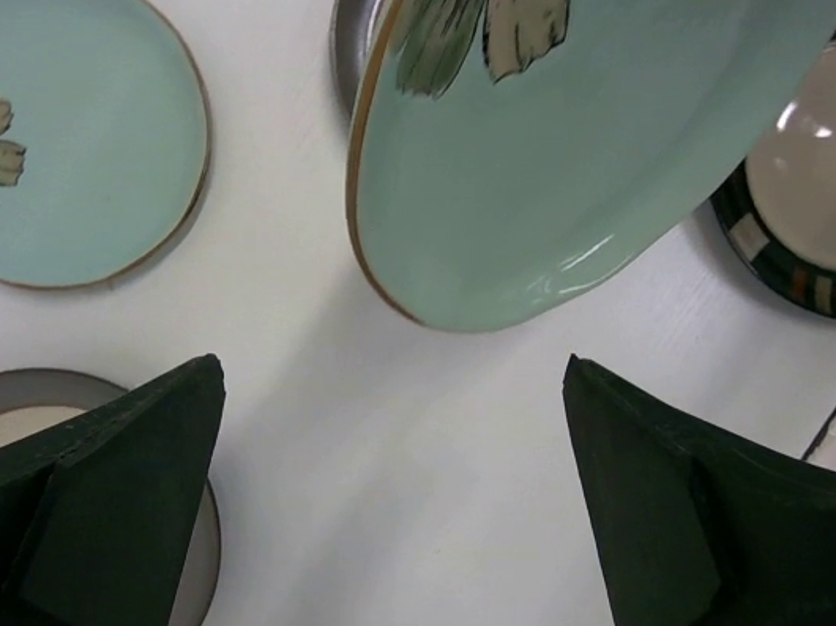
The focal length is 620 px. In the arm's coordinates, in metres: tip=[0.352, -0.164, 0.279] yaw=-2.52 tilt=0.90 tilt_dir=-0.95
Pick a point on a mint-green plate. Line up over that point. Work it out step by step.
Mint-green plate: pixel (95, 74)
Where the gripper would land: (406, 333)
Gap right in the picture ≈ -0.202 m
Gap up in the picture ≈ 0.171 m
Picture right, in the arm's axes = (cos(yaw), sin(yaw)) = (cos(-2.52), sin(-2.52)) = (-0.813, -0.582)
Picture up, in the arm's axes = (-sin(yaw), cos(yaw)) = (0.582, -0.813)
Move = gap right × picture right + gap up × picture up = -0.202 × (-0.813, -0.582) + 0.171 × (0.582, -0.813) = (0.264, -0.021) m
Target = tip + move = (0.352, -0.164) + (0.264, -0.021) = (0.616, -0.185) m
Distance to move = √(0.264² + (-0.021)²) = 0.265 m
Lined up already (within 0.02 m)? 0.265 ≥ 0.02, so no
